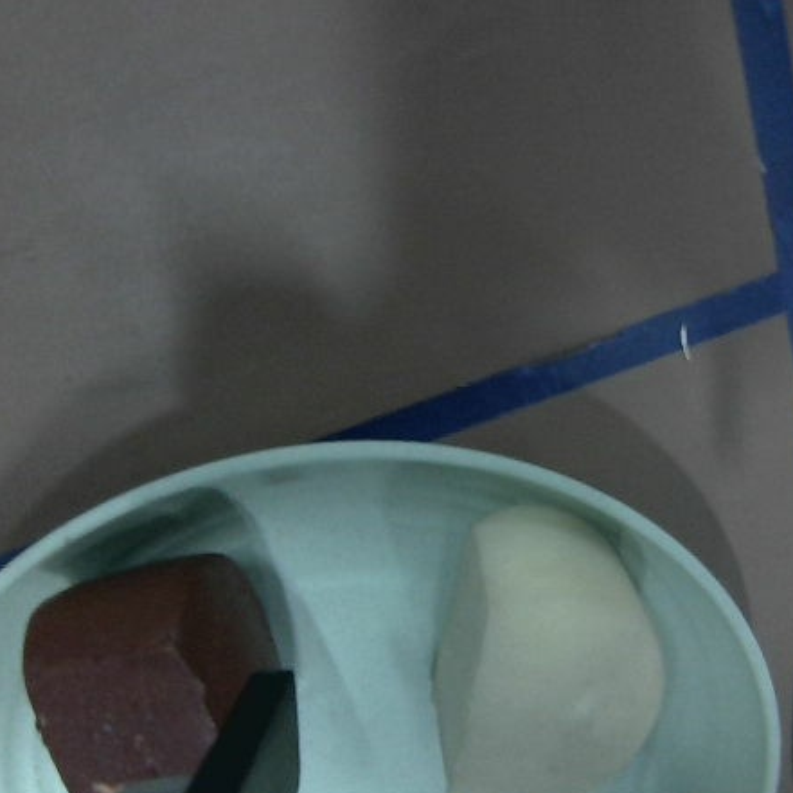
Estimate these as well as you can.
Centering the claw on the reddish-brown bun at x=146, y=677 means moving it 70 millimetres left and 9 millimetres up.
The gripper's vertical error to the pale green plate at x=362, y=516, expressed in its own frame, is 28 millimetres up.
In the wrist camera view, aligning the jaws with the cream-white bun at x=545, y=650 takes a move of 1 millimetre right and 9 millimetres up.
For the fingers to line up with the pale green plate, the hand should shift 37 millimetres left.
